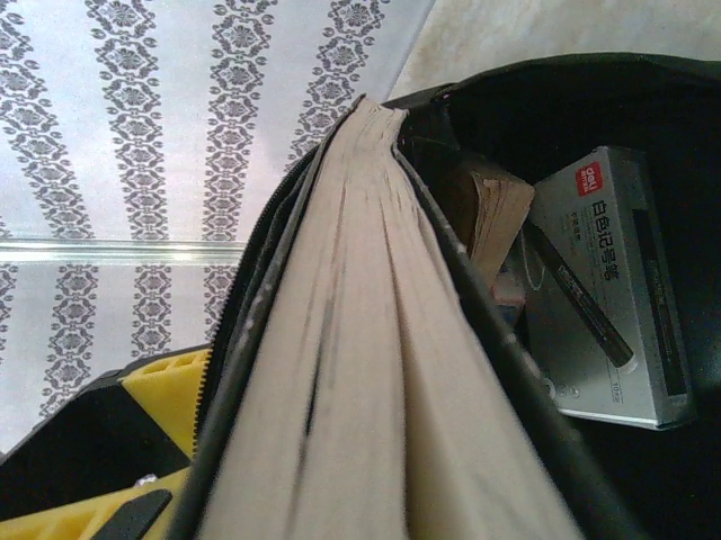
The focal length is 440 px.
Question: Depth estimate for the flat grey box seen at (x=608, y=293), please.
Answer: I'd estimate 0.237 m.

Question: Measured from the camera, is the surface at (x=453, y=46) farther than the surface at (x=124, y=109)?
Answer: no

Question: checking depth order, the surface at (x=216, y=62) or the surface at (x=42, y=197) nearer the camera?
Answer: That's the surface at (x=216, y=62).

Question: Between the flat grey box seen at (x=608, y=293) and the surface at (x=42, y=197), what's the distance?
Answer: approx 0.853 m

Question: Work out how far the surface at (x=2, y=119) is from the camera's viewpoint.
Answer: About 0.596 m from the camera.

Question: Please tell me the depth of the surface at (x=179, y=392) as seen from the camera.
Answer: I'd estimate 0.171 m.

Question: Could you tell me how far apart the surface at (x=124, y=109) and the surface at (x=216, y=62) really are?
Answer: It comes to 0.156 m.

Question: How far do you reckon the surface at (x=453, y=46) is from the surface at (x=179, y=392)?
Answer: My estimate is 0.453 m.

